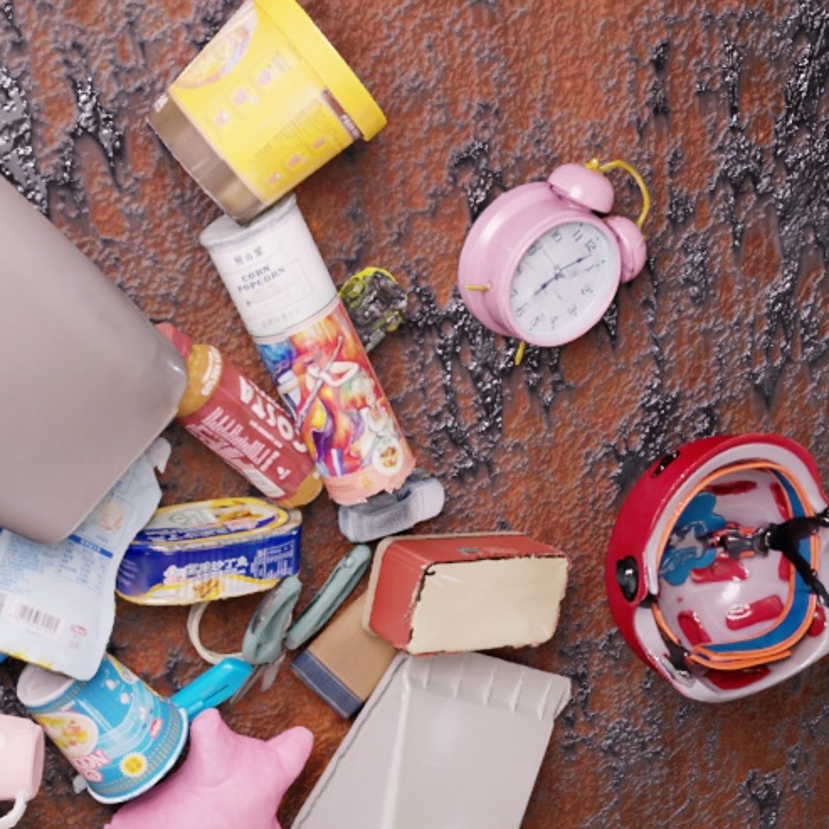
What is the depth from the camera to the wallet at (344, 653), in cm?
129.4
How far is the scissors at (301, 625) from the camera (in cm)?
119.3
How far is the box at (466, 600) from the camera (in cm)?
126.0
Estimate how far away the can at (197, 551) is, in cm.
115.2
